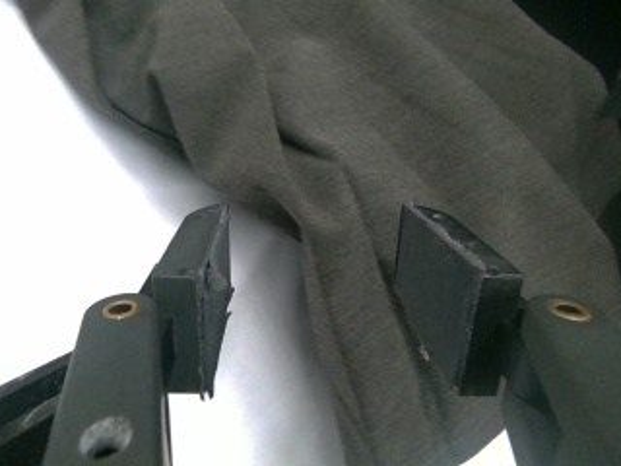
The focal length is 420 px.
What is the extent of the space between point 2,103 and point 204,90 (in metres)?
0.092

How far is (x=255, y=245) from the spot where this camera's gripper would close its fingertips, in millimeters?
88

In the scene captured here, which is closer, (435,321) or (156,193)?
(435,321)

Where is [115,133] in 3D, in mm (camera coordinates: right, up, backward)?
(-90, 46, -187)

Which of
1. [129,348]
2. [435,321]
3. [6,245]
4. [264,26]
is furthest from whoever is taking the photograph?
[264,26]

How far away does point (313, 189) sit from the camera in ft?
0.558

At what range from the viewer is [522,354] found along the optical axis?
7.0 cm

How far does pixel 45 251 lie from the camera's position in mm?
152

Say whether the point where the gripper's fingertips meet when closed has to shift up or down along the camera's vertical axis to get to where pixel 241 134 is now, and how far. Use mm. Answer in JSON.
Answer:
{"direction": "up", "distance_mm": 39}

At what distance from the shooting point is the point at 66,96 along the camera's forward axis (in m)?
0.183

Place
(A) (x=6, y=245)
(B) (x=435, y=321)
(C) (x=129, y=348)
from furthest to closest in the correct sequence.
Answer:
(A) (x=6, y=245), (B) (x=435, y=321), (C) (x=129, y=348)

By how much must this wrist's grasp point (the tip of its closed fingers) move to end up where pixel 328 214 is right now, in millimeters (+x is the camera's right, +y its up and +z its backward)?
(7, 9, -54)

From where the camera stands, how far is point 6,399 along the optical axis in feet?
0.187

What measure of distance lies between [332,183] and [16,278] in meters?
0.124

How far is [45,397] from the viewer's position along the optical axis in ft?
0.197

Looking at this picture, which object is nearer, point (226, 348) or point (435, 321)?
point (435, 321)

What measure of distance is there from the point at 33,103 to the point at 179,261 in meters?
0.151

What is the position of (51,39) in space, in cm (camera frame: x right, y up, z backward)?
(-11.9, 8.9, -18.2)

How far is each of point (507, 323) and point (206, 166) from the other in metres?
0.121

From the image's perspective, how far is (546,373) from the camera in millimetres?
61

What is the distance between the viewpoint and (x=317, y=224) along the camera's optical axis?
0.524 ft

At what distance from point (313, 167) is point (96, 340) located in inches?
4.90

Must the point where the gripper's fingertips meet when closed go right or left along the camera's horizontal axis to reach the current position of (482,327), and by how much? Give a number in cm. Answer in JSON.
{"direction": "right", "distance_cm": 3.0}

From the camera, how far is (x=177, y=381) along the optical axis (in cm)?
7.5

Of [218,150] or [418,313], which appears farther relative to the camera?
[218,150]

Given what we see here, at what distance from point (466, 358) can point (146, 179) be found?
0.155 m

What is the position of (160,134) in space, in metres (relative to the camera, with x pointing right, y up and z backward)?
(-0.067, 0.043, -0.181)
